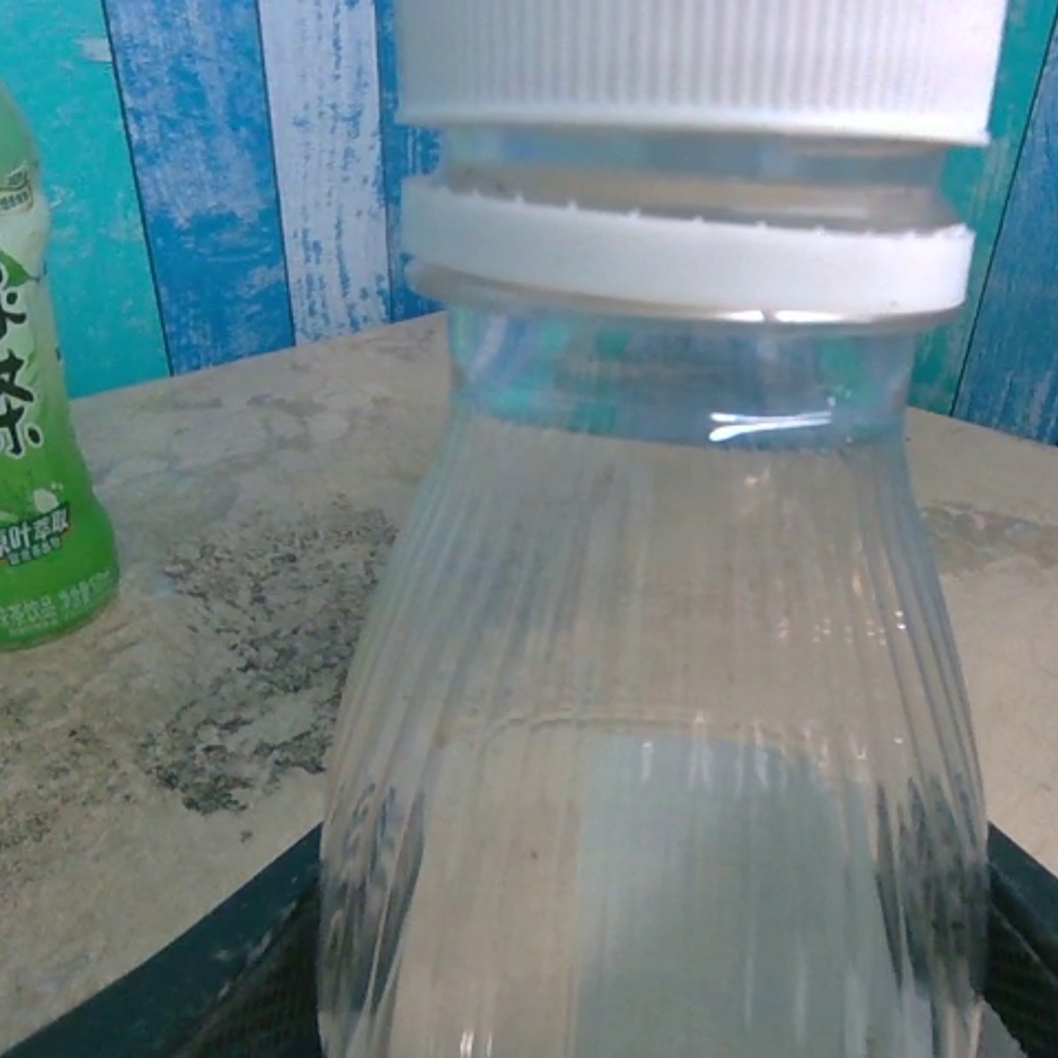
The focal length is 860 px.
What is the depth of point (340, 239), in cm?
63.2
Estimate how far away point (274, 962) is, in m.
0.064
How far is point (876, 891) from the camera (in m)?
0.070
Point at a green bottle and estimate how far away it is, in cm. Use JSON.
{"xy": [27, 552], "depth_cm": 28.3}
